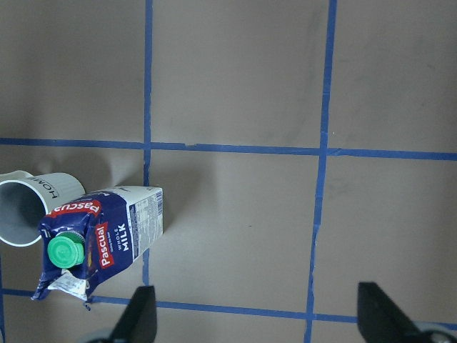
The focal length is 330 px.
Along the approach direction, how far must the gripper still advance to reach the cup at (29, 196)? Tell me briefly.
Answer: The axial distance from the jaws to the cup at (29, 196) is 12.1 inches.
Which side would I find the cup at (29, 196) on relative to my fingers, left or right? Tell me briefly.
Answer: To line up with the cup at (29, 196), the gripper must shift left.
